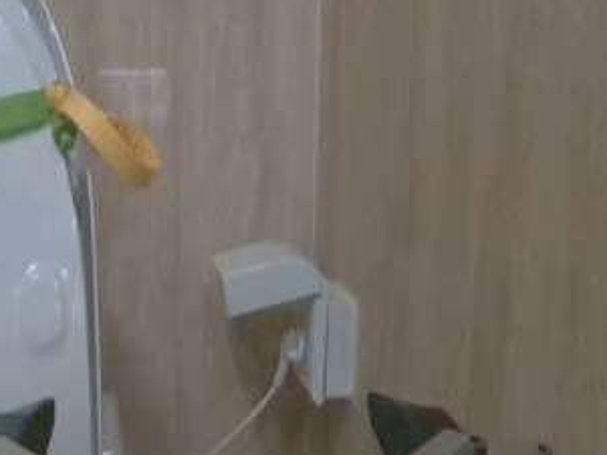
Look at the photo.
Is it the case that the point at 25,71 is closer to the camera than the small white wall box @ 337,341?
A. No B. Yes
B

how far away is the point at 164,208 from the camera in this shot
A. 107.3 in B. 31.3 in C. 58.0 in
B

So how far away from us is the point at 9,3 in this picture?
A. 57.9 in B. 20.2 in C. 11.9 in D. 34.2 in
B

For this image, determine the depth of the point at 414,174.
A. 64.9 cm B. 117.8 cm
A

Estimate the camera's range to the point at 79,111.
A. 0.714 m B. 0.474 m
B

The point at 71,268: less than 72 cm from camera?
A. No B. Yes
B

